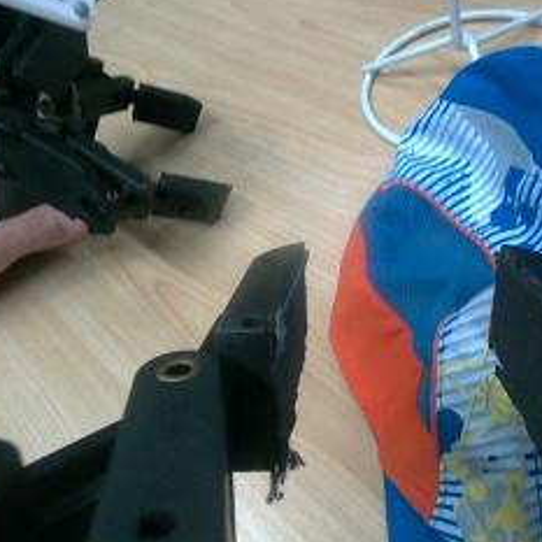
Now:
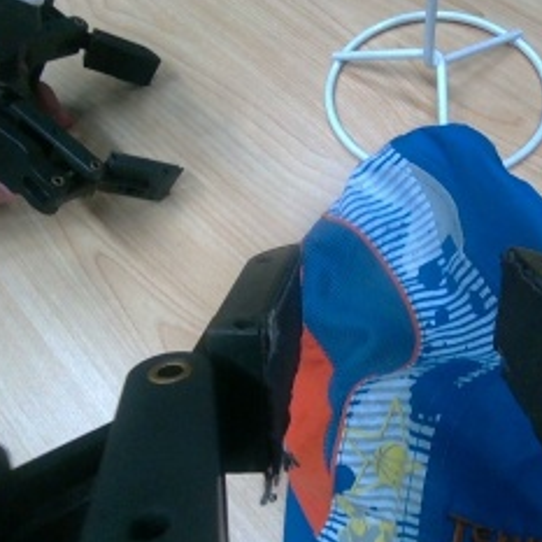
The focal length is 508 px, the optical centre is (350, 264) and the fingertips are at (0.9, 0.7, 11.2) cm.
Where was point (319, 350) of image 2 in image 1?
[396, 316]
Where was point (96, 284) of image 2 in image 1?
[158, 311]
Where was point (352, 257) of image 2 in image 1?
[415, 216]
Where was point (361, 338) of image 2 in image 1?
[439, 288]
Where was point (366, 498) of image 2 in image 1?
[480, 447]
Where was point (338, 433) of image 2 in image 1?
[432, 375]
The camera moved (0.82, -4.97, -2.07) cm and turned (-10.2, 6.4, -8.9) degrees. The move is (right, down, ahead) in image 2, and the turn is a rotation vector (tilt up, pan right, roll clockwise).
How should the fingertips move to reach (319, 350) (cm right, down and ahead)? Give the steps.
Match in image 1: (396, 316)
Lens distortion: small
With the camera's turn undone = (396, 316) rotated by (10.2, -6.4, 8.9) degrees = (338, 228)
Shift in y = 228 - 350 = -122 px
Pixels from centre = 228 - 264 = -36 px
Depth = (focal length * move down - pixels from centre * move ahead) / shift = (508 * (-4.97) - (-36) * (-2.07)) / (-122) = (-2524.76 - 74.52) / (-122) = -2599.28 / (-122) = 21.3 cm
Right of the camera = (x - centre x) * depth / focal length = (319 - 350) * 21.3 / 508 = -1.3 cm
Down from the camera = (y - centre y) * depth / focal length = (350 - 264) * 21.3 / 508 = 3.6 cm
Offset = (right, down, depth) - fingertips = (-1.3, 3.6, 21.3) - (0.9, 0.7, 11.2) = (-2.2, 2.9, 10.1) cm
If I closed now, would that point be between the fingertips? no
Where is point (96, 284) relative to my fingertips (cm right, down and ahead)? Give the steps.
Match in image 1: (158, 311)
Lens distortion: small
With the camera's turn undone = (158, 311) rotated by (10.2, -6.4, 8.9) degrees = (91, 184)
Shift in y = 184 - 284 = -100 px
Pixels from centre = 184 - 264 = -80 px
Depth = (focal length * move down - pixels from centre * move ahead) / shift = (508 * (-4.97) - (-80) * (-2.07)) / (-100) = (-2524.76 - 165.6) / (-100) = -2690.36 / (-100) = 26.9 cm
Right of the camera ≈ -13.6 cm
Down from the camera ≈ 1.1 cm
Offset = (right, down, depth) - fingertips = (-13.6, 1.1, 26.9) - (0.9, 0.7, 11.2) = (-14.5, 0.4, 15.7) cm
If I closed now, would that point be between the fingertips? no
